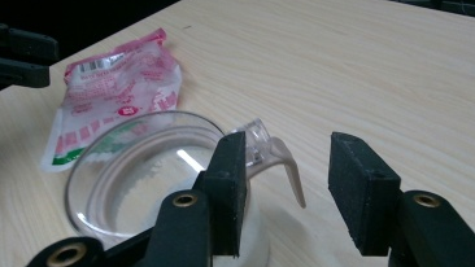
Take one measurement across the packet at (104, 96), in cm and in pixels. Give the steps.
Physical size ≈ 15.4 cm
Opposite edges: (52, 126), (173, 58)
Apparent size = √((173 − 52)² + (126 − 58)²) = 139 px
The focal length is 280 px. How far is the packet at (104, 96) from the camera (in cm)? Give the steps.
Depth = focal length × physical size ÷ apparent size = 280 × 15.4 ÷ 139 = 31.0 cm
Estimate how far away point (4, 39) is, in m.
0.280
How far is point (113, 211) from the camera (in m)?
0.142
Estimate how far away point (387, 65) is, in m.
0.321
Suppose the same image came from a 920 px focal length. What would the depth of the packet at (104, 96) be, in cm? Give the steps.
Depth = focal length × physical size ÷ apparent size = 920 × 15.4 ÷ 139 = 101.9 cm
